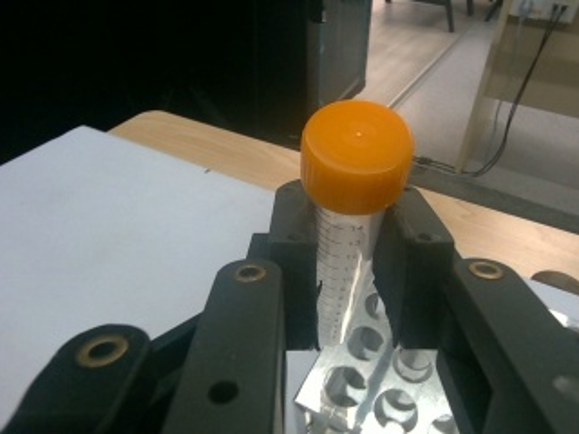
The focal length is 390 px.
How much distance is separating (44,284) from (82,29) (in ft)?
3.194

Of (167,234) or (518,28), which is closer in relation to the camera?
(167,234)

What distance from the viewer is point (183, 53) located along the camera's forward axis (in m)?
1.405

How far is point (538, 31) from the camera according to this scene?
1.088 meters

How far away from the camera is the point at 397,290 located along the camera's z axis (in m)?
0.080

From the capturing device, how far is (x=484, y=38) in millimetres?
2785

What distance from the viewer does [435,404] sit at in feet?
0.532

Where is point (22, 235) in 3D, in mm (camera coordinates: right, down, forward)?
(-234, 17, 360)

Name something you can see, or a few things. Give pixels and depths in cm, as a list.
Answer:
- orange-capped tube [350, 212]: 7.3 cm

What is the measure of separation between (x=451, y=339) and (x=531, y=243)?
0.342 metres

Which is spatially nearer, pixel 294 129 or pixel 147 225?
pixel 147 225

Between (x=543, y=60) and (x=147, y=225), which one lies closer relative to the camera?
(x=147, y=225)

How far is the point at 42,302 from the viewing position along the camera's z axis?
0.305 meters

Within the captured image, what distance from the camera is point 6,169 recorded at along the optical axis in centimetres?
44.0

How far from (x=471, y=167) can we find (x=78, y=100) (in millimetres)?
1411

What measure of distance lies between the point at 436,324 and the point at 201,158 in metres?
0.431

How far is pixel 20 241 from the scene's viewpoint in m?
0.355

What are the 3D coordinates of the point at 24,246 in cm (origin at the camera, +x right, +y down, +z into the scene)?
(-22.6, 2.6, 35.0)
